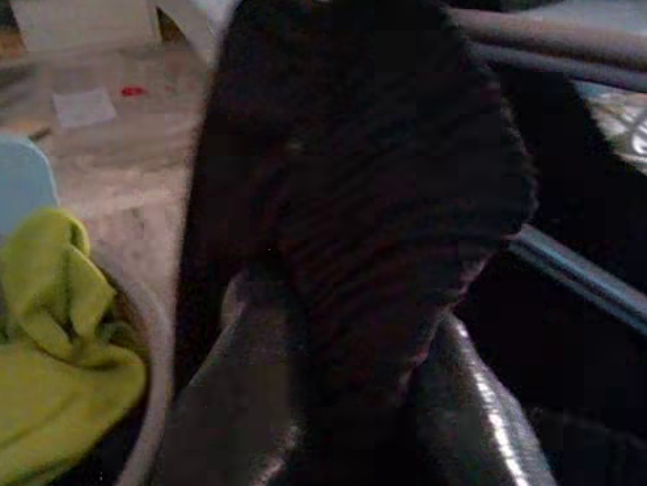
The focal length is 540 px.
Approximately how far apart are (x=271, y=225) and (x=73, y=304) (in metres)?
0.349

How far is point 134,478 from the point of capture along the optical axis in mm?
269

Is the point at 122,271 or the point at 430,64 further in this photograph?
the point at 122,271

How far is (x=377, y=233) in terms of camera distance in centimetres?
7.0

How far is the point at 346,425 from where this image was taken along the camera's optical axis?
0.062 m

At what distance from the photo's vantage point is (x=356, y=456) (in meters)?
0.062

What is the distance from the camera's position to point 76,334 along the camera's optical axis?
0.390 m

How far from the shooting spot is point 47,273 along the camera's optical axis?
1.271 feet

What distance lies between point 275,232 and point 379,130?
0.080 ft

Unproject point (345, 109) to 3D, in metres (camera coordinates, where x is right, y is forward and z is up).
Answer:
(0.003, 0.082, 0.020)

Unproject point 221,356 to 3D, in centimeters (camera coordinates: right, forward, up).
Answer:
(-1.2, 6.2, -1.3)

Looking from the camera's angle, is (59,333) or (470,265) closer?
(470,265)

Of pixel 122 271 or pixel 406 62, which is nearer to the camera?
pixel 406 62

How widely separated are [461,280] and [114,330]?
361 mm

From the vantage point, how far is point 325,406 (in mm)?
63

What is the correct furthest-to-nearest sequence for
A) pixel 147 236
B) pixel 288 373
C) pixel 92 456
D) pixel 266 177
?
pixel 147 236 > pixel 92 456 > pixel 266 177 > pixel 288 373

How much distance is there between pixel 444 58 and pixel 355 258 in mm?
30

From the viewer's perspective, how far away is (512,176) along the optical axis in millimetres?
66

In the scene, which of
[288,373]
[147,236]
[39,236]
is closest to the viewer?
[288,373]

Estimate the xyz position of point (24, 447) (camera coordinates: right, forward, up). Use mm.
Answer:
(-163, 279, -111)

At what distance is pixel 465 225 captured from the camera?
6.6 centimetres

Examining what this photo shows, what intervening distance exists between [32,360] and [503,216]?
40.1cm

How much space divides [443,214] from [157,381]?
0.971 ft
